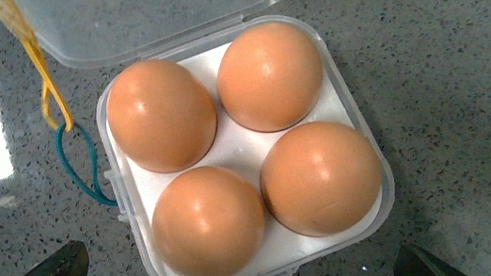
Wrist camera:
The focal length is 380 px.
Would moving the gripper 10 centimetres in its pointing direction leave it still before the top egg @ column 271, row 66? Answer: No.
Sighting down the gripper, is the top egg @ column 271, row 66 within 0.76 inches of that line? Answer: No.
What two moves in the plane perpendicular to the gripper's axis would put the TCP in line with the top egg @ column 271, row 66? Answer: 1.5 centimetres to the right, 3.6 centimetres up.
